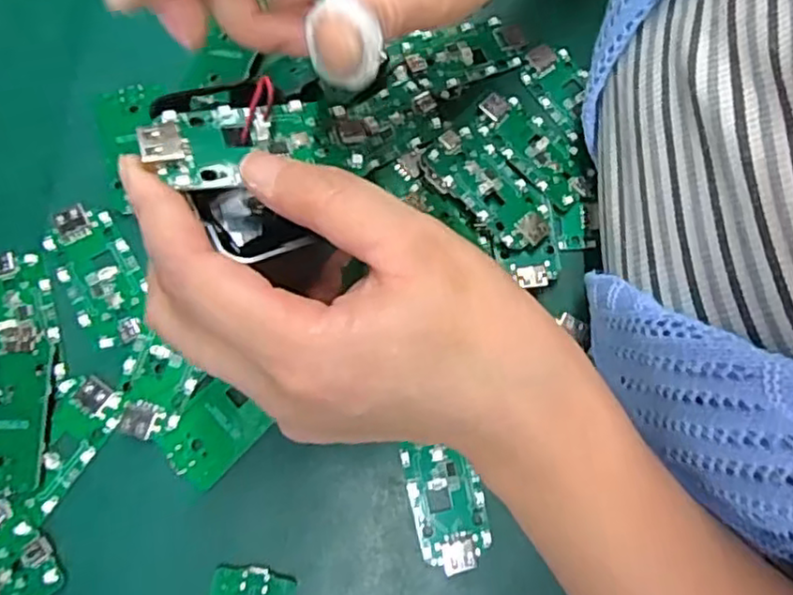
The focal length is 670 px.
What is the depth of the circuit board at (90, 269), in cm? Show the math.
Edges: (77, 204), (128, 350)
Real span ≈ 6.7 cm
Span in pixels = √((128 - 77)² + (350 - 204)²) = 155 px
Depth = focal length × real span / span in pixels = 670 × 6.7 / 155 = 29.0 cm
